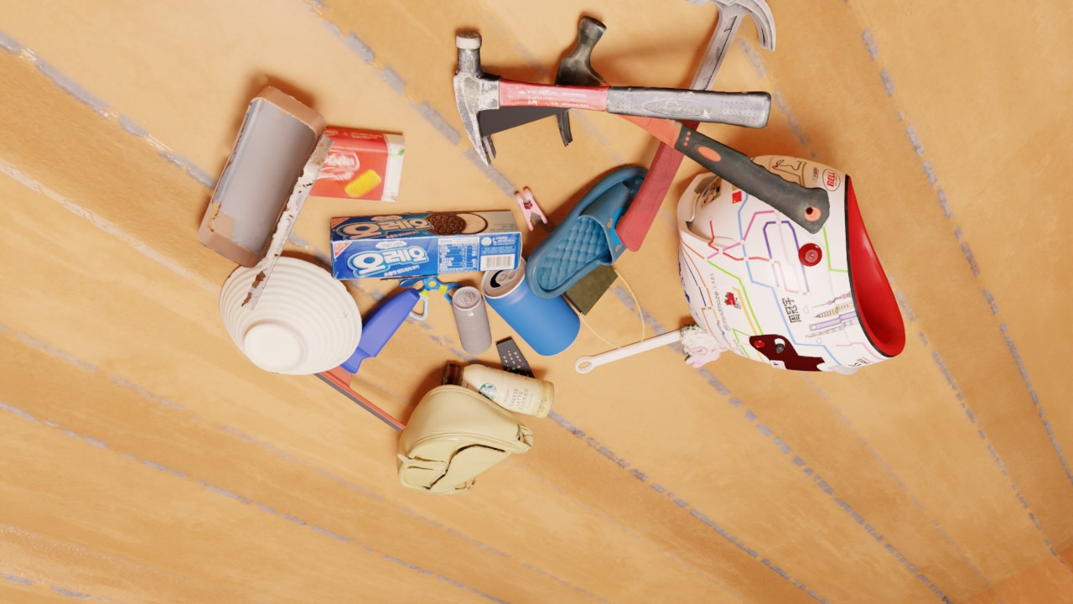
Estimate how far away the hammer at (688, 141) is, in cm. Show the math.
Opposite edges: (573, 48), (829, 200)
Actual size across the line of sight ≈ 32.4 cm
Apparent size = √((829 − 573)² + (200 − 48)²) = 298 px
Focal length ≈ 770 px
Distance from the camera = focal length × actual size / apparent size = 770 × 32.4 / 298 = 83.7 cm
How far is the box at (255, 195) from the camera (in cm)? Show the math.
Opposite edges: (324, 123), (242, 304)
Actual size across the line of sight ≈ 20.7 cm
Apparent size = √((324 − 242)² + (304 − 123)²) = 199 px
Distance from the camera = focal length × actual size / apparent size = 770 × 20.7 / 199 = 80.1 cm
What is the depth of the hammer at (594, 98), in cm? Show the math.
Opposite edges: (458, 60), (766, 124)
Actual size across the line of sight ≈ 33.0 cm
Apparent size = √((766 − 458)² + (124 − 60)²) = 315 px
Distance from the camera = focal length × actual size / apparent size = 770 × 33.0 / 315 = 80.7 cm
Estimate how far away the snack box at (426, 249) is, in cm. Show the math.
Opposite edges: (330, 249), (521, 239)
Actual size across the line of sight ≈ 23.2 cm
Apparent size = √((521 − 330)² + (249 − 239)²) = 191 px
Distance from the camera = focal length × actual size / apparent size = 770 × 23.2 / 191 = 93.5 cm
